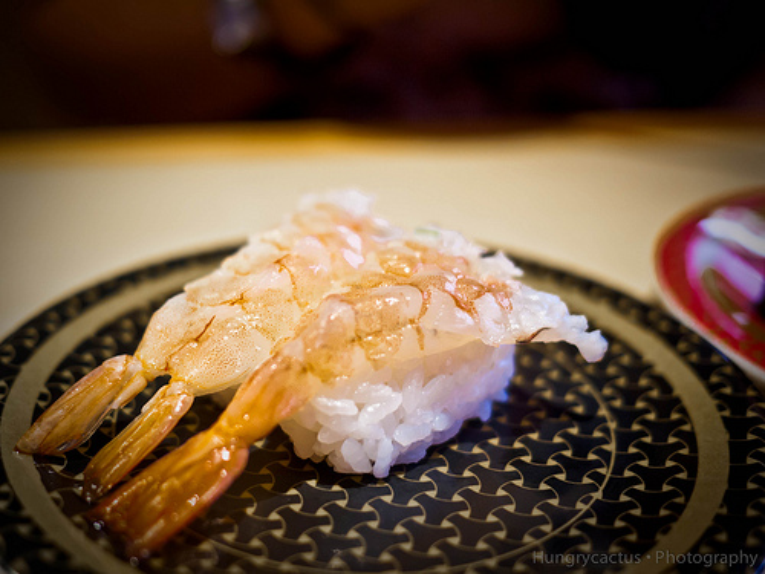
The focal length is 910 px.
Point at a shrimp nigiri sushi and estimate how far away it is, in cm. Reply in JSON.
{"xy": [306, 362], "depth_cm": 12.2}
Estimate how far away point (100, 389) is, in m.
0.122
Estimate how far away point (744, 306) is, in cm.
15.6
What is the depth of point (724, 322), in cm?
15.1
